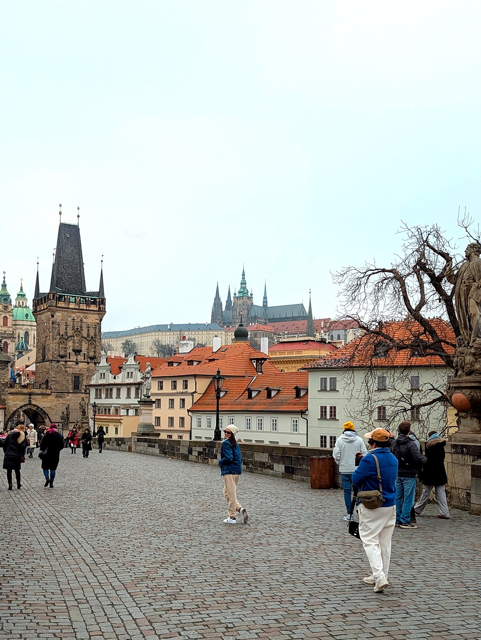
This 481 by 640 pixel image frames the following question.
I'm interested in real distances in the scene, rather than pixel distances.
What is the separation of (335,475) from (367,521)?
9679mm

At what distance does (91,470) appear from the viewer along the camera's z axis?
22638mm

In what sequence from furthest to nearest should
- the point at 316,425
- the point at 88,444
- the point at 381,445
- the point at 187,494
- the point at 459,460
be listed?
1. the point at 316,425
2. the point at 88,444
3. the point at 187,494
4. the point at 459,460
5. the point at 381,445

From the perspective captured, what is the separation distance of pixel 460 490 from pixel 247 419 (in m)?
46.6

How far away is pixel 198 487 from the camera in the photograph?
1709 centimetres

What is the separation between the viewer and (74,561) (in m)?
7.95

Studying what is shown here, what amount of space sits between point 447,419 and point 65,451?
21538mm

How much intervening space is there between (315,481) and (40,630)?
37.4 ft

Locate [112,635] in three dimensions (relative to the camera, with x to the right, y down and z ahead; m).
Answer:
(-0.93, 2.29, 5.27)

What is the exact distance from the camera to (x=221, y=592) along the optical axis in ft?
21.6

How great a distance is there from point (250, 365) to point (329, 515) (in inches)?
2100

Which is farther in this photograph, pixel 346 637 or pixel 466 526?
pixel 466 526

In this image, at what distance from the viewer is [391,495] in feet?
23.5

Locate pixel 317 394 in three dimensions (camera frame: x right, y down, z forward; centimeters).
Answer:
(550, 533, 5381)

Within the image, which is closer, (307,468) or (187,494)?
(187,494)

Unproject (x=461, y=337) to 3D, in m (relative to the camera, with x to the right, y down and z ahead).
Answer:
(3.84, 0.32, 13.35)

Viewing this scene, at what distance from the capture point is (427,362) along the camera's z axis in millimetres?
44553

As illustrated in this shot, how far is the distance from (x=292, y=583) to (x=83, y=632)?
7.71 feet

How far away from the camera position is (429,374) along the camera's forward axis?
46808 mm

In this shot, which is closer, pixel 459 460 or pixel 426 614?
pixel 426 614

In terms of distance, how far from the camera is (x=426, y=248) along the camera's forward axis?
22.3 meters

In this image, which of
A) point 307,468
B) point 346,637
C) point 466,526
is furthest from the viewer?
point 307,468

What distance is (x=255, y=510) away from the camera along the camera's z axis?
41.0ft
